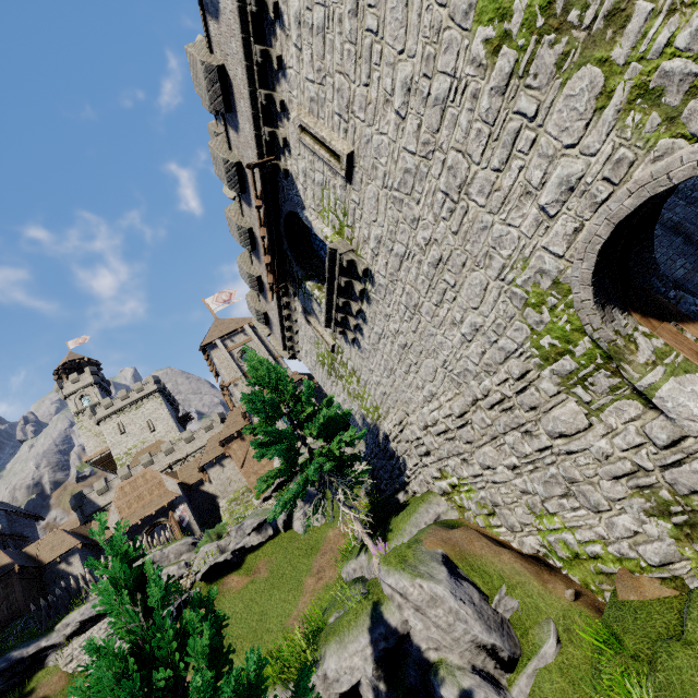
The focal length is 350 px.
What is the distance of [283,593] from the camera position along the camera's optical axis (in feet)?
55.7

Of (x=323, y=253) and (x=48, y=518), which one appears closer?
(x=323, y=253)

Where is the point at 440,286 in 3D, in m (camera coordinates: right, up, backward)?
(2.18, 1.50, -8.34)

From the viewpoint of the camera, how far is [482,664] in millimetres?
6840

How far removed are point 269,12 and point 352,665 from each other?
1540 cm

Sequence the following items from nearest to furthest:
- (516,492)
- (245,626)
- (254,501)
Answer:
(516,492) < (245,626) < (254,501)

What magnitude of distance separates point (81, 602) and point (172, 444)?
96.2 feet

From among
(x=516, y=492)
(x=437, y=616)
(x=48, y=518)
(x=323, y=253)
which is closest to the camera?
(x=437, y=616)

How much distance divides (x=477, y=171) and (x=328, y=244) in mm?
5279

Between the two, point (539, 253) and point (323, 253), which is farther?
point (323, 253)

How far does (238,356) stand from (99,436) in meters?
39.9

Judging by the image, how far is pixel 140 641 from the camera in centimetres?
452

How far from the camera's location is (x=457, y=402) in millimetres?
9633

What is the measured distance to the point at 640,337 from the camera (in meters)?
5.59

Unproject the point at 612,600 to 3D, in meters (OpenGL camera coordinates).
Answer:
(4.92, -4.70, -6.52)

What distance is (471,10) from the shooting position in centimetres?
504

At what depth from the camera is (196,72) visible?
11414 millimetres

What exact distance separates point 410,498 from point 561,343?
10018 mm

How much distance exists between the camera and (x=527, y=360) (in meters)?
7.29

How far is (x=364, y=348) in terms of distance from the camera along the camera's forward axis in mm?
13352

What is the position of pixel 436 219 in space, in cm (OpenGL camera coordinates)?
(187, 275, -744)

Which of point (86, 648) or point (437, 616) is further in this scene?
point (437, 616)

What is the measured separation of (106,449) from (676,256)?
232 ft
